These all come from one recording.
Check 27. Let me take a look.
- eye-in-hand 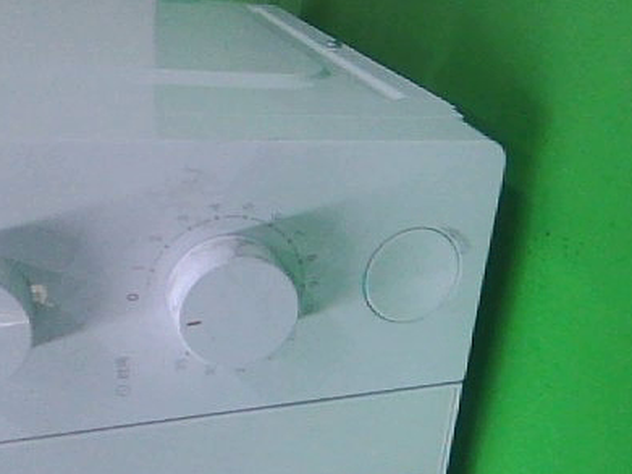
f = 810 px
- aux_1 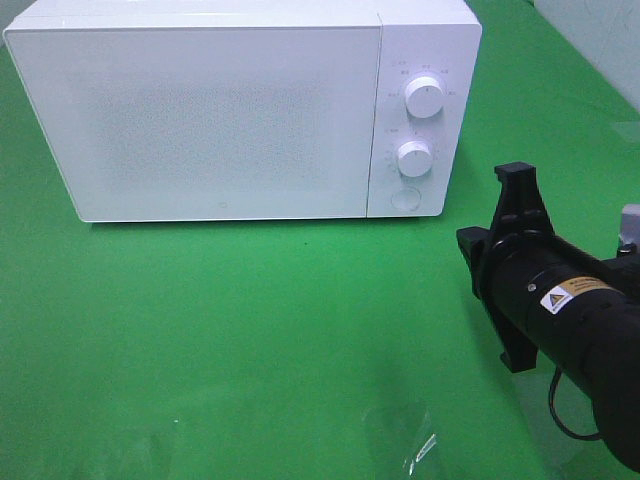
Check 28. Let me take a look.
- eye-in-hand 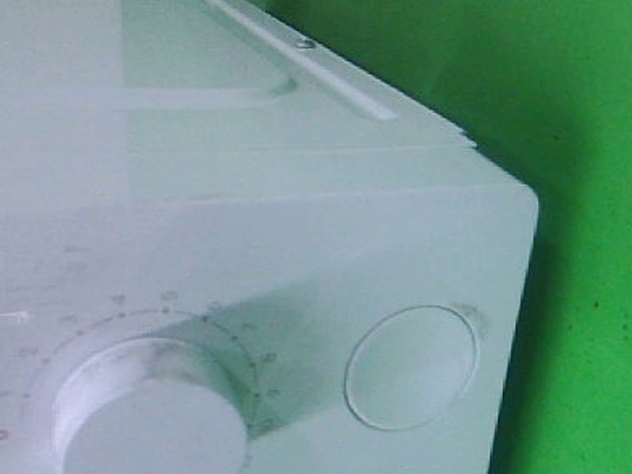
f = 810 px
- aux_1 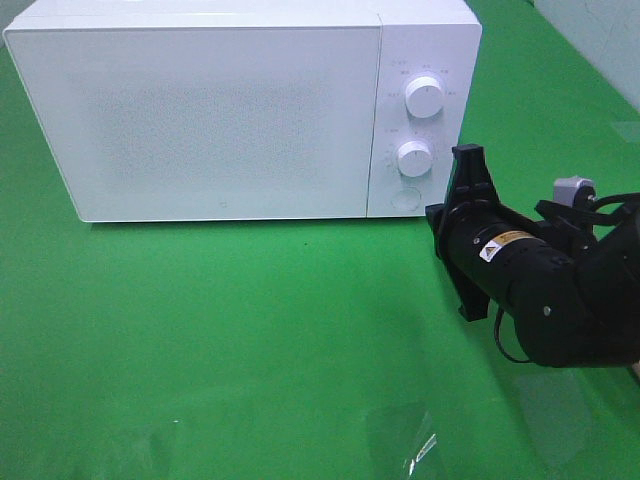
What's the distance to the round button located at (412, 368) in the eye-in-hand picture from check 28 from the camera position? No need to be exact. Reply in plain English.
The z-distance from the camera to the round button located at (412, 368) in the eye-in-hand picture from check 28 is 190 millimeters.

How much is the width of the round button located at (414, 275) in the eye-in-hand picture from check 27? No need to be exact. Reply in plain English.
The real width of the round button located at (414, 275) in the eye-in-hand picture from check 27 is roughly 35 millimeters.

